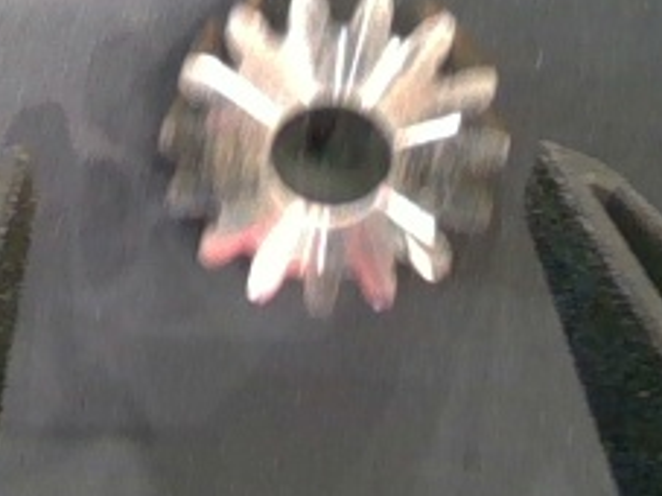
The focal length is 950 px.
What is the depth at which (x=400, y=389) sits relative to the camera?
161 millimetres

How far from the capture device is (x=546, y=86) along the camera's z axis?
0.14 m

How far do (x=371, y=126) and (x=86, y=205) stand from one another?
5.2 cm

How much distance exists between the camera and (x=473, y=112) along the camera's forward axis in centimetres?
11.8

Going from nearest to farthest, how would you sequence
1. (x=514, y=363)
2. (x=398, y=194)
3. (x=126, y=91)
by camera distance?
(x=398, y=194)
(x=126, y=91)
(x=514, y=363)

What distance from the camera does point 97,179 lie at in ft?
0.47

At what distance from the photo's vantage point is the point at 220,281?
152 mm

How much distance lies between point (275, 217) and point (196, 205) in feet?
0.04

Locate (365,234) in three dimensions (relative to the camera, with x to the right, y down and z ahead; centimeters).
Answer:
(0.4, -0.2, 11.9)

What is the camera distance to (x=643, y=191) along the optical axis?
0.15m

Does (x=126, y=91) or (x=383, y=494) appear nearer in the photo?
(x=126, y=91)

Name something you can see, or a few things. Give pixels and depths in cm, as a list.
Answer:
- planetary gear (333,153): 12.0 cm

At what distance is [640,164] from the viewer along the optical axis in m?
0.14

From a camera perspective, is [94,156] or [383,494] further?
[383,494]

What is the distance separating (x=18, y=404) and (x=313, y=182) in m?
0.07

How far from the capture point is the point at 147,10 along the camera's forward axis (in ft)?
0.43

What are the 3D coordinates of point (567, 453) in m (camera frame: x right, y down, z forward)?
(0.039, 0.034, 0.167)

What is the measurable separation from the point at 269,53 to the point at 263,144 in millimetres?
11
